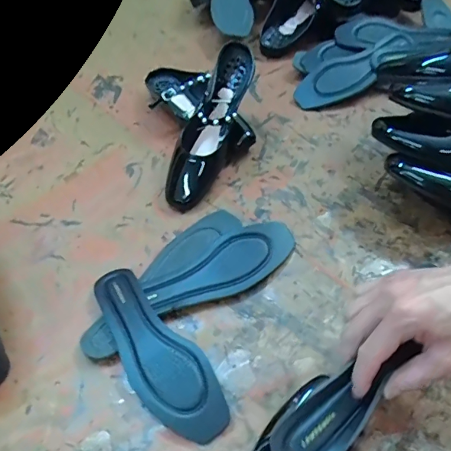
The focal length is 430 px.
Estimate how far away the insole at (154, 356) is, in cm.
47.0
